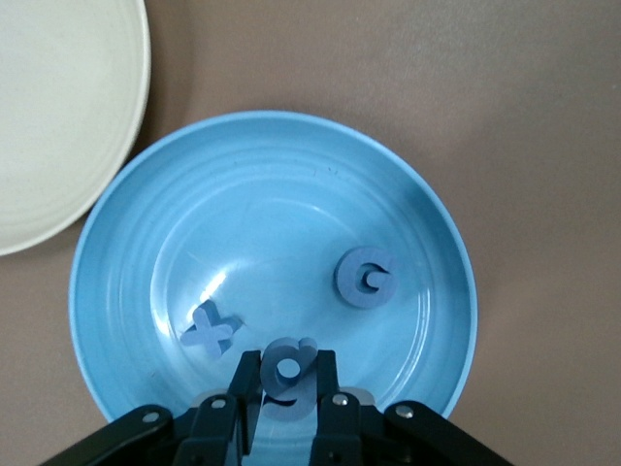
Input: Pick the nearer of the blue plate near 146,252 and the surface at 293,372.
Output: the surface at 293,372
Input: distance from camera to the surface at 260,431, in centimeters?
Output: 21.5 centimeters
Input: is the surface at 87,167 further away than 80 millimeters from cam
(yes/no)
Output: yes
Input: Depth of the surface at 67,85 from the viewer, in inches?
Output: 7.7 inches
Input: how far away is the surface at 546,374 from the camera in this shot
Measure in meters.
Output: 0.207 meters
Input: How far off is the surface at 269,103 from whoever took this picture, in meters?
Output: 0.194 meters
